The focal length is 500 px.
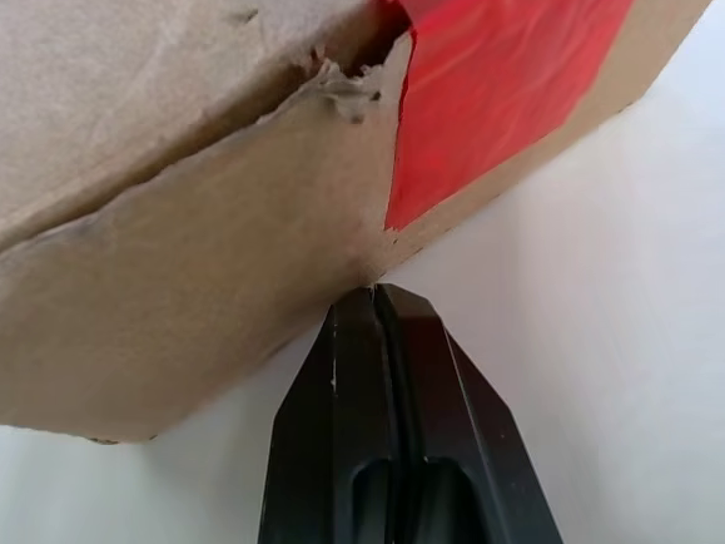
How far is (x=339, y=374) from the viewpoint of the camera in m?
0.066

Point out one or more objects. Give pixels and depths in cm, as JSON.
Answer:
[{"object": "tape", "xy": [496, 70], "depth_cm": 6.4}]

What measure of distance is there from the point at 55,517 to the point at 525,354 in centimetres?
9.1

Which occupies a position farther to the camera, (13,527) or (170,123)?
(13,527)

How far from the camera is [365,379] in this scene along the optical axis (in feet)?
0.214

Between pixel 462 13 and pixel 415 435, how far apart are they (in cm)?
4.8

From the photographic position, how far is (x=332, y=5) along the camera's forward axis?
52mm

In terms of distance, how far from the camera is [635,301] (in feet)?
0.317

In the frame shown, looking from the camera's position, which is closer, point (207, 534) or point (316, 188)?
point (316, 188)

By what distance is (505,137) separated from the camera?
0.079 metres

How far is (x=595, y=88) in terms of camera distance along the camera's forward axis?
0.088 meters

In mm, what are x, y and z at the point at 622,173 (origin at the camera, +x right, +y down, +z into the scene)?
(57, -21, 108)

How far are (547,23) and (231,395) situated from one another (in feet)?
0.268

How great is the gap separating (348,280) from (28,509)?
0.073m

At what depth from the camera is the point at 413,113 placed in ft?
0.199

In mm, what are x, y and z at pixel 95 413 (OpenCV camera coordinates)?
(-38, 20, 69)

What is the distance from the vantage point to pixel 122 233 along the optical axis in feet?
0.165

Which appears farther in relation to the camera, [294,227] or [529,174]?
[529,174]
